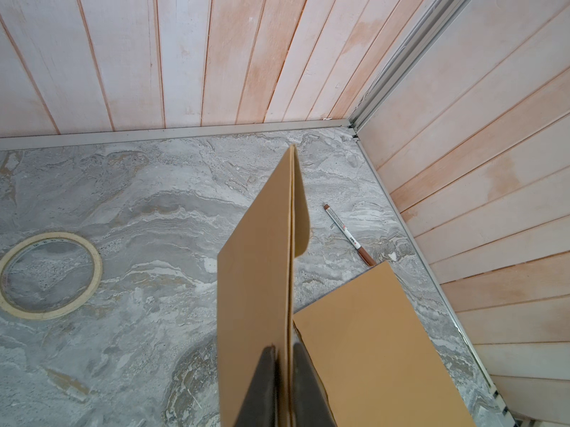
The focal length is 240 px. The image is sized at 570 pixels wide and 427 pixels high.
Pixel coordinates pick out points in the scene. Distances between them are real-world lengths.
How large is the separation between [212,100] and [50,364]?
15.46 inches

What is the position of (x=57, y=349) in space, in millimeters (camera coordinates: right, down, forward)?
(-239, 134, 246)

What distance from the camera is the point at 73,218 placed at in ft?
0.980

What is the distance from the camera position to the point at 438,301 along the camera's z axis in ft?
1.592

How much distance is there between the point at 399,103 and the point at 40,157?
2.138ft

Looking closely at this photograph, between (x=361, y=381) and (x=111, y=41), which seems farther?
(x=361, y=381)

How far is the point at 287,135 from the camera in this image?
504 millimetres

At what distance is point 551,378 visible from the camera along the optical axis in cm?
44.0

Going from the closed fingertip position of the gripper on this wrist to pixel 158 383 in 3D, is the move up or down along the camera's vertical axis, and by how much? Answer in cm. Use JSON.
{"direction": "down", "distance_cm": 12.8}

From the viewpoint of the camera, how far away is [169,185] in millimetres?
363

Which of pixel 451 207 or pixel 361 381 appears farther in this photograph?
pixel 451 207

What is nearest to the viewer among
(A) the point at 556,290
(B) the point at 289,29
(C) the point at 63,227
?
(C) the point at 63,227

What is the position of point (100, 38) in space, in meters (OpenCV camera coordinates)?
(-0.219, -0.194, 0.286)

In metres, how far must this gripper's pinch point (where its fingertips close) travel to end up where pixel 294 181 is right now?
0.068

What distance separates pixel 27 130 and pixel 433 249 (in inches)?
30.19

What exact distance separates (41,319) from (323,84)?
0.555 m

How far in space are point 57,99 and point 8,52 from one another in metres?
0.062

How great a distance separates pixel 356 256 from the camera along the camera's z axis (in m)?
0.448

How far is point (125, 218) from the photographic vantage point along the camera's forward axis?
321 mm

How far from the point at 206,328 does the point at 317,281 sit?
0.594 feet

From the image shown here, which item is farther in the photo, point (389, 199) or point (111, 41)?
point (389, 199)

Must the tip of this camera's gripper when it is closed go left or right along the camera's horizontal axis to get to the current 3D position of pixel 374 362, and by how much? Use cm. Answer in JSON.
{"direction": "right", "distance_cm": 14.3}

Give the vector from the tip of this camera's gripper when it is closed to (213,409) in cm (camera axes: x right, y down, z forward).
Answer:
(-8.3, 16.3, 18.1)

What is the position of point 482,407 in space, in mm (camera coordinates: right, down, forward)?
(358, 329, 426)

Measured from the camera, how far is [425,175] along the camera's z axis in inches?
21.44

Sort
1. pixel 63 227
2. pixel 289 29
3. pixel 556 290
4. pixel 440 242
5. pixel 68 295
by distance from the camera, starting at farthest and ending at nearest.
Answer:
1. pixel 440 242
2. pixel 556 290
3. pixel 289 29
4. pixel 63 227
5. pixel 68 295

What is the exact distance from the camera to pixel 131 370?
262mm
